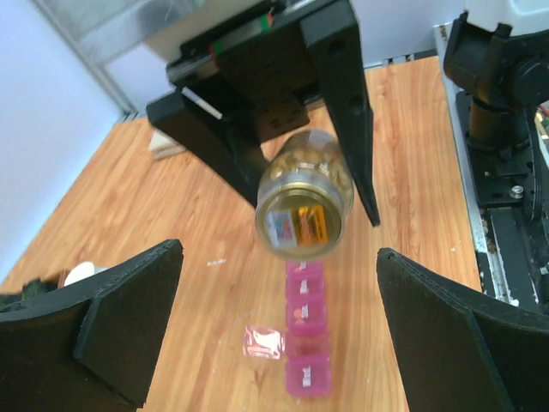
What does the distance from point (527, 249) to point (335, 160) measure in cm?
25.6

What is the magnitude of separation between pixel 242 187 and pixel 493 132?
310 mm

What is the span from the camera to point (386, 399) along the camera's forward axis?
27.6cm

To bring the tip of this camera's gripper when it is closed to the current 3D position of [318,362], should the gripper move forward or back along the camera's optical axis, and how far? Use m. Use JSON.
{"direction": "forward", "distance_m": 0.142}

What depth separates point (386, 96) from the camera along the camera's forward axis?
1.709 feet

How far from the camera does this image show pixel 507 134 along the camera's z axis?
0.352 m

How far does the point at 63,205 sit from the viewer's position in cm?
64.8

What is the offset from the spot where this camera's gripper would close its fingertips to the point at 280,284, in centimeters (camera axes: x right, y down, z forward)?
(0.2, 6.7, 22.9)

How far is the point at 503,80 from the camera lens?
0.960ft

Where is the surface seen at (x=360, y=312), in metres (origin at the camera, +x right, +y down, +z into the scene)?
(0.080, 0.102, 0.329)

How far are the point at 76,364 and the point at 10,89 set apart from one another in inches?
30.04

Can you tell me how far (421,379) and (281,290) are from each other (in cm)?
27.9

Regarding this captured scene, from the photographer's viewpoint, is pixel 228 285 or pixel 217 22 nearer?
pixel 217 22

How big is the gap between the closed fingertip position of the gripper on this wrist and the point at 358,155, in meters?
0.068

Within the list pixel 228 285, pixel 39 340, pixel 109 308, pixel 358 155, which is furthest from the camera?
pixel 228 285

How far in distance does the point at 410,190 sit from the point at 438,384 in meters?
0.336

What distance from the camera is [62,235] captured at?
0.587 m

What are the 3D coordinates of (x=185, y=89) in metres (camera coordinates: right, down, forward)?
(-0.048, -0.060, 0.169)

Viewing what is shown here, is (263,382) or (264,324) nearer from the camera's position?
(263,382)

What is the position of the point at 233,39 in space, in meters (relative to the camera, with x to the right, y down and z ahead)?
(-0.020, -0.072, 0.141)

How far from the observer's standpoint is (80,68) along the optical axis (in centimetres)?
76.4

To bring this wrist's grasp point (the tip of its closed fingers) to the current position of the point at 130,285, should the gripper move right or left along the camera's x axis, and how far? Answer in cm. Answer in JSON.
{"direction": "left", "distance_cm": 4.4}

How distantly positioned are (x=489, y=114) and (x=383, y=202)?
0.142 metres

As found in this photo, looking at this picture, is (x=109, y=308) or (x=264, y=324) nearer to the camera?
(x=109, y=308)

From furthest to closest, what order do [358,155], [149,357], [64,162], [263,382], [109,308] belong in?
[64,162], [263,382], [358,155], [149,357], [109,308]

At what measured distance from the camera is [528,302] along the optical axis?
28.5 cm

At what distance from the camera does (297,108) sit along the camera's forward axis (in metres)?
0.202
